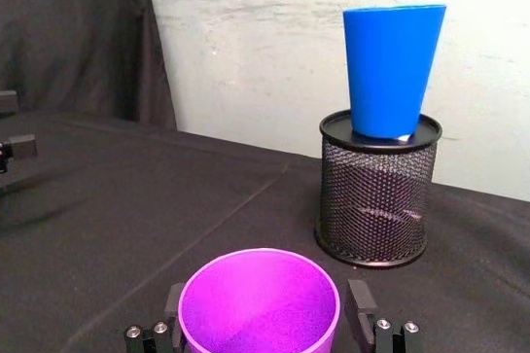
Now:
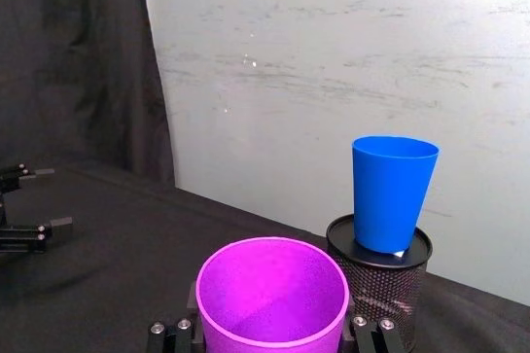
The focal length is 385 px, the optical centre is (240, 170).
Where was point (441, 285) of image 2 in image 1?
[452, 192]
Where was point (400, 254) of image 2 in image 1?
[405, 138]
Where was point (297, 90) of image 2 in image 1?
[287, 20]
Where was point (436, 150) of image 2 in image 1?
[443, 9]
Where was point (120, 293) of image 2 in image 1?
[100, 222]
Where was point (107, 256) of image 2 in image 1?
[88, 191]
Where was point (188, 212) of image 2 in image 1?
[175, 147]
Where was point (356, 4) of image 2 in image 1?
out of view
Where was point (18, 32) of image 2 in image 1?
out of view
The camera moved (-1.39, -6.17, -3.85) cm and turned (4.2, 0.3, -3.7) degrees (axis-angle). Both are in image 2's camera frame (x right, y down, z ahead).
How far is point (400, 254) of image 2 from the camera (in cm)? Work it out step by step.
In image 1: (405, 138)
Lens distortion: small
Without the rotation = (405, 138) rotated by (-4.2, -0.3, 3.7) degrees = (403, 177)
Disparity in y = 177 - 254 = -77 px
Pixels from centre = 177 - 170 = 7 px
Depth = (focal length * move down - pixels from centre * move ahead) / disparity = (385 * (-6.17) - 7 * (-3.85)) / (-77) = (-2375.45 - (-26.95)) / (-77) = -2348.5 / (-77) = 30.5 cm
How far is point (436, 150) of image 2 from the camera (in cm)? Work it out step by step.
In image 1: (443, 9)
Lens distortion: small
Without the rotation = (443, 9) rotated by (-4.2, -0.3, 3.7) degrees = (444, 54)
Disparity in y = 54 - 150 = -96 px
Pixels from centre = 54 - 170 = -116 px
Depth = (focal length * move down - pixels from centre * move ahead) / disparity = (385 * (-6.17) - (-116) * (-3.85)) / (-96) = (-2375.45 - 446.6) / (-96) = -2822.05 / (-96) = 29.4 cm
